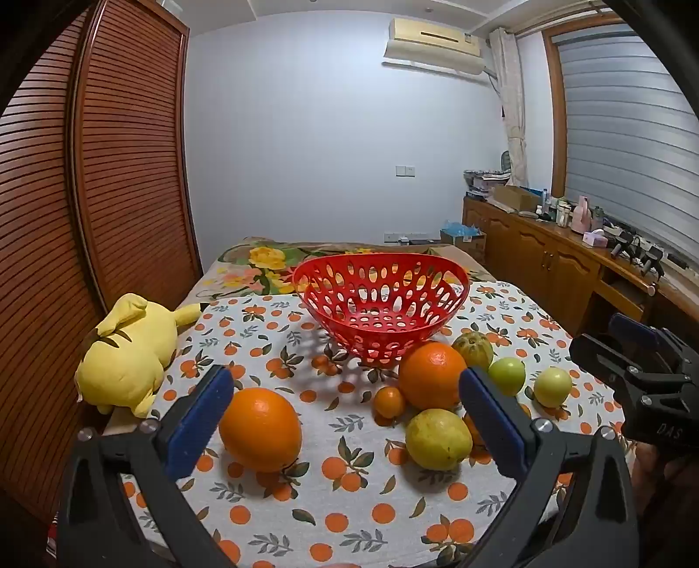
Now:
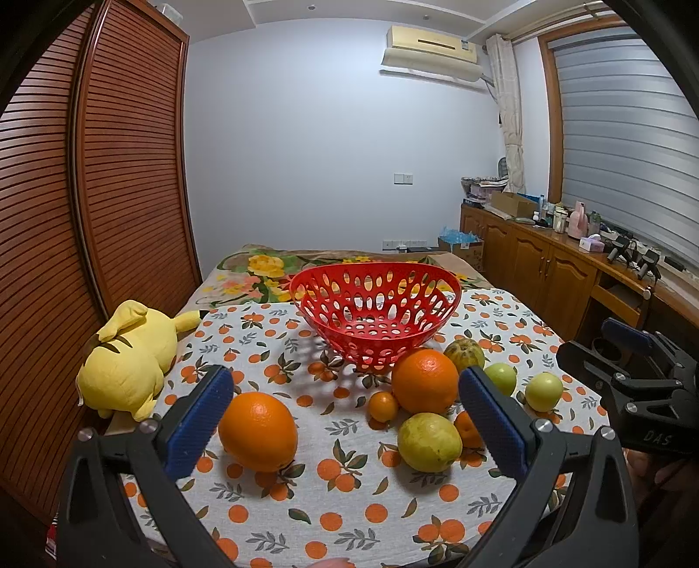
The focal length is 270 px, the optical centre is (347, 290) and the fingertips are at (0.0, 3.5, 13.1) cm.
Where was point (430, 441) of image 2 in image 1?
[439, 439]
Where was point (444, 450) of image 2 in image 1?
[453, 448]
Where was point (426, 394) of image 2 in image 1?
[434, 389]
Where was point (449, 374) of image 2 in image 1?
[458, 368]
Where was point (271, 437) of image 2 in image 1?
[274, 435]
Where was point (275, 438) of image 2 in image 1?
[277, 436]
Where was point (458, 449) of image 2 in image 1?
[468, 446]
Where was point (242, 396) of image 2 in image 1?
[243, 392]
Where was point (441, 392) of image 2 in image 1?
[450, 386]
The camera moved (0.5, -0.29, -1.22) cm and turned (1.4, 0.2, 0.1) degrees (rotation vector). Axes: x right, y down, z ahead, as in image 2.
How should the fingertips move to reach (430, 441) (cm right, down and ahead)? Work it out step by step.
Same point in image 1: (439, 439)
Lens distortion: too large to triangulate
Depth by eye ≈ 20.2 cm
Right of the camera ≈ 7.3 cm
Down from the camera ≈ 13.3 cm
From the fingertips = (right, down, depth) - fingertips = (7.3, 13.3, 20.2) - (0.0, 3.5, 13.1) = (7.3, 9.8, 7.1) cm
Is that point where the fingertips would close? no
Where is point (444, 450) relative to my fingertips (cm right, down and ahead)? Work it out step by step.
Same point in image 1: (453, 448)
Lens distortion: too large to triangulate
Depth by eye ≈ 19.6 cm
Right of the camera ≈ 8.6 cm
Down from the camera ≈ 14.2 cm
From the fingertips = (right, down, depth) - fingertips = (8.6, 14.2, 19.6) - (0.0, 3.5, 13.1) = (8.6, 10.7, 6.5) cm
Is that point where the fingertips would close? no
